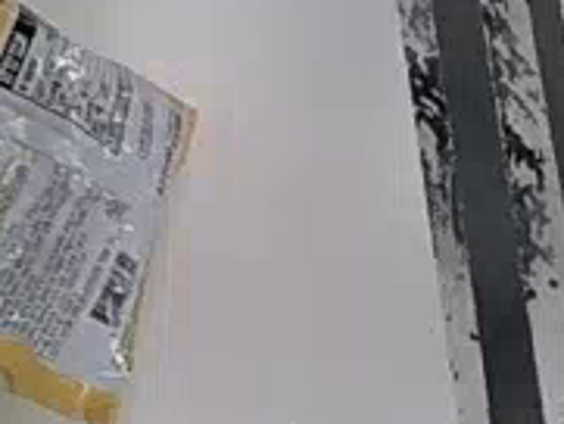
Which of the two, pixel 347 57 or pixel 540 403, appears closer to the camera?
pixel 347 57

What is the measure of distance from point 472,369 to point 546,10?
5.663 ft

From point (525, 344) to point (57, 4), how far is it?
2146 mm

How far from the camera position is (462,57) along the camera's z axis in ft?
7.776

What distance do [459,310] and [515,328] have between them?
314mm

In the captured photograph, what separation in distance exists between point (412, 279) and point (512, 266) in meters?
1.867

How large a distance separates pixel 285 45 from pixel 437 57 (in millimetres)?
1855

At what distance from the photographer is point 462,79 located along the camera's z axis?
2.337 meters

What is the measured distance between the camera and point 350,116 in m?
0.543

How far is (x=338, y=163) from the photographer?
0.519 metres

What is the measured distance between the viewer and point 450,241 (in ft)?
6.787

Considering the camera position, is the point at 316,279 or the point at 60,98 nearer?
the point at 60,98

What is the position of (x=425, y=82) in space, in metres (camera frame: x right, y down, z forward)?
(0.434, -0.398, 2.159)

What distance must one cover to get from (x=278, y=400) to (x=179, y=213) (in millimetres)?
134

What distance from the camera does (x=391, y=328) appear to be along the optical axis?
52.1 cm

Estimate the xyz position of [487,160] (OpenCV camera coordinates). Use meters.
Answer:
(0.671, -0.169, 2.332)

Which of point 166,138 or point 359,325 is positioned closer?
point 166,138

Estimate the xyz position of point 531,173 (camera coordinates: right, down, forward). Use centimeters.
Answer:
(88.7, -13.8, 255.1)

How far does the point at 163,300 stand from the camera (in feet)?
1.250

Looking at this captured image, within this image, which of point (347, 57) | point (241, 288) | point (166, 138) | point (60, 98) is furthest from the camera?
point (347, 57)

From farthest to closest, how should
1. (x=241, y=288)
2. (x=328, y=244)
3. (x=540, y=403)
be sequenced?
(x=540, y=403) > (x=328, y=244) > (x=241, y=288)

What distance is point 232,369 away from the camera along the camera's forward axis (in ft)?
1.328

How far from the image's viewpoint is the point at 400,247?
55.2 cm
